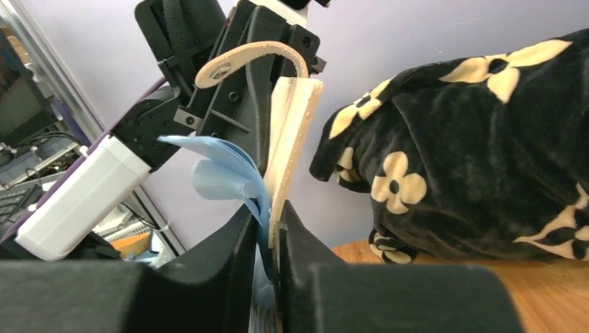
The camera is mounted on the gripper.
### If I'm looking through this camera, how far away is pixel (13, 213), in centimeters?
51.8

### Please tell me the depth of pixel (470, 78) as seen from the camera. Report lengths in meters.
0.494

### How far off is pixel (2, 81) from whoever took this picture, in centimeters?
51.8

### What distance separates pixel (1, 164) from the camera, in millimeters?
3400

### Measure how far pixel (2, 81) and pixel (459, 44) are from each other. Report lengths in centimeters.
77.0

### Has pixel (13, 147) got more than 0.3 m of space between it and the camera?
yes

